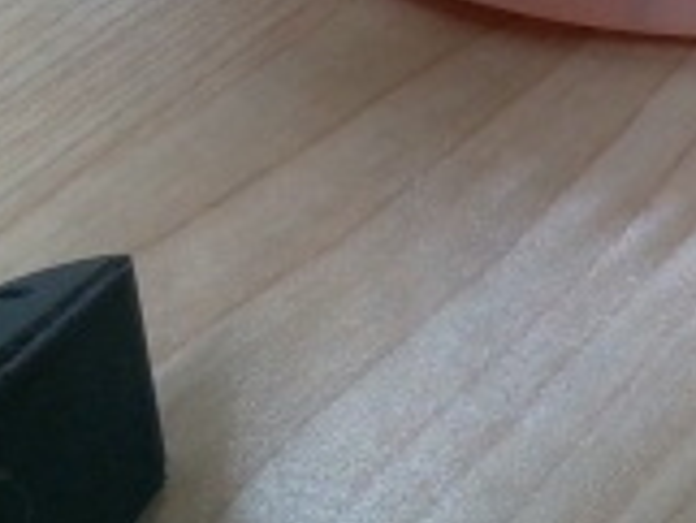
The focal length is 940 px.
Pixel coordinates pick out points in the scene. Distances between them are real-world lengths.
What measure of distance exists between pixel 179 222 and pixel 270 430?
28 millimetres

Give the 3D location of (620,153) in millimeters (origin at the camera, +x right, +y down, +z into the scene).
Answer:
(33, -13, 111)

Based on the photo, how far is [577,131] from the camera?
0.373ft

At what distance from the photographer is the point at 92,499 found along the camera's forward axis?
3.21 inches

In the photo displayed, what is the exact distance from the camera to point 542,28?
4.77 inches

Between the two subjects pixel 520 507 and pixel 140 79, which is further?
pixel 140 79

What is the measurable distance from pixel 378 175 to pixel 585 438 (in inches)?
1.60

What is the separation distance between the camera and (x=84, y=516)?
81 millimetres

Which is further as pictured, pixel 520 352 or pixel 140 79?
pixel 140 79

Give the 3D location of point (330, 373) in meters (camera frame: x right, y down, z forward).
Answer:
(-0.002, 0.012, 0.106)

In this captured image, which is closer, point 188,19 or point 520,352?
point 520,352

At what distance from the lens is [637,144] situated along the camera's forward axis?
4.39 inches

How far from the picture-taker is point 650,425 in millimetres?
97

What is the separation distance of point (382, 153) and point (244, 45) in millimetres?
25

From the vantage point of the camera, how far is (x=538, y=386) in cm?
10.1

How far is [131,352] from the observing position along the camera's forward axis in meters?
0.088

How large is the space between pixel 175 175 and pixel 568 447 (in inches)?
2.28

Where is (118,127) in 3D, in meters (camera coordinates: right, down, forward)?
(-0.027, -0.016, 0.125)

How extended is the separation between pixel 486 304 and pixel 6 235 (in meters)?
0.057

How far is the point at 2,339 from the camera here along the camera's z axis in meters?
0.075
